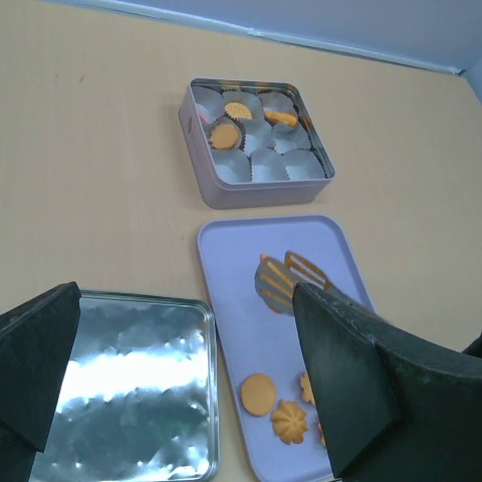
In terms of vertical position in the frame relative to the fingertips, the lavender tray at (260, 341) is further down.
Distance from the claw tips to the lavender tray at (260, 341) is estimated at 33 cm.
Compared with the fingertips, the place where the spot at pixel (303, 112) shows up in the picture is higher.
